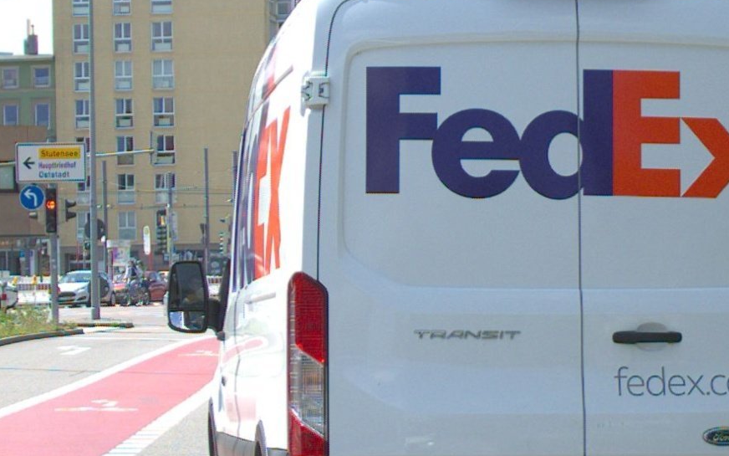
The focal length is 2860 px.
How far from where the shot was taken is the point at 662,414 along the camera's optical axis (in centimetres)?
931

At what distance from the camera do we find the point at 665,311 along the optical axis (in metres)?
9.32

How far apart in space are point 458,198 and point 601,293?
1.84ft

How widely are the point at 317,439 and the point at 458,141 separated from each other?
1082 millimetres

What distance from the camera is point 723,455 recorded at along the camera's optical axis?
30.5ft

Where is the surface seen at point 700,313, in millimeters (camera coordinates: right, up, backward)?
(1104, -278, -9374)

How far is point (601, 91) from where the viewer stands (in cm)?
941

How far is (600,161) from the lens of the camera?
9.38m

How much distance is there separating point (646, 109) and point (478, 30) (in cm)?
61

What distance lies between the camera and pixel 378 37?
936 cm

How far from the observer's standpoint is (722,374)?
9350mm

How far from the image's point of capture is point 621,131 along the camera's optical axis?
937 cm

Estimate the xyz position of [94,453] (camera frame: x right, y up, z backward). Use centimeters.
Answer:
(-222, -184, -2357)

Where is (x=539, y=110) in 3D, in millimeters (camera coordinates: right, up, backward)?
(572, 379, -9376)

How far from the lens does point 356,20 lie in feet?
30.9

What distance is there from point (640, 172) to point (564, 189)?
0.27m

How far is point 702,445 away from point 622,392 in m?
0.31
